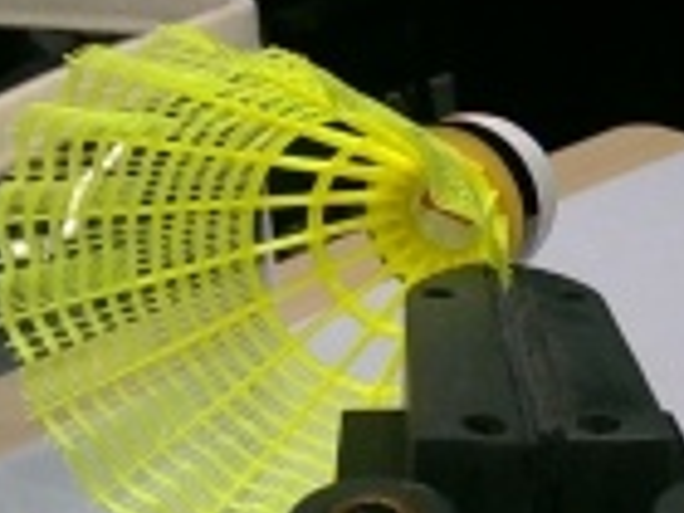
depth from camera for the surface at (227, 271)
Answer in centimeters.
15.5 centimeters.
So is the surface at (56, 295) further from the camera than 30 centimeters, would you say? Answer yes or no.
No.
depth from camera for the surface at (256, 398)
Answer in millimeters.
153 millimeters.
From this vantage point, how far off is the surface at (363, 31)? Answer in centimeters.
135.4 centimeters.
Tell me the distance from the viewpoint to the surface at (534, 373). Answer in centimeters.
9.4 centimeters.
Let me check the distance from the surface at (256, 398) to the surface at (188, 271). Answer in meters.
0.021 meters.
